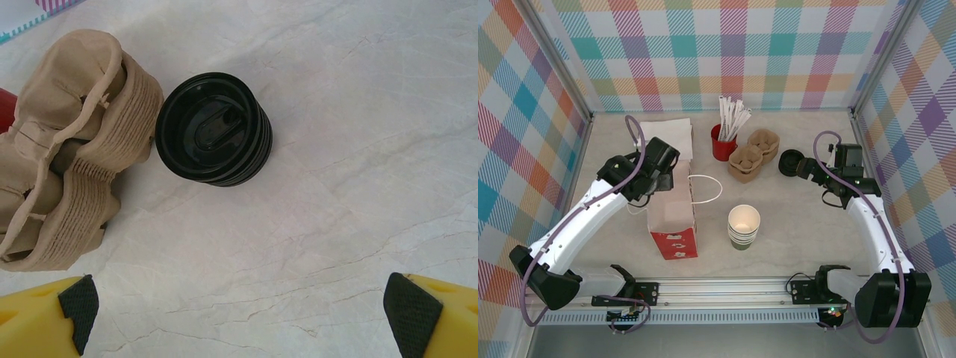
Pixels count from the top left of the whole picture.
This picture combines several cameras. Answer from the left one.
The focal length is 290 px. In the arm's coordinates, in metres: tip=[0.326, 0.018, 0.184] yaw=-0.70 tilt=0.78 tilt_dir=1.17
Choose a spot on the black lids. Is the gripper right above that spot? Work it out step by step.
Black lids: pixel (213, 128)
Spot straight below the gripper: (296, 273)
Offset right in the image ≈ -0.057 m
Offset up in the image ≈ 0.118 m
Image right, in the arm's axes = (cos(yaw), sin(yaw)) = (cos(-0.70), sin(-0.70)) = (0.765, -0.644)
Image up, in the arm's axes = (-sin(yaw), cos(yaw)) = (0.644, 0.765)
Move = offset right × image right + offset up × image up = -0.057 × (0.765, -0.644) + 0.118 × (0.644, 0.765) = (0.032, 0.127) m
New position = tip + move = (0.326, 0.018) + (0.032, 0.127) = (0.358, 0.145) m
Length of the move = √(0.032² + 0.127²) = 0.131 m
Lined up (within 0.02 m)? 0.131 ≥ 0.02, so no
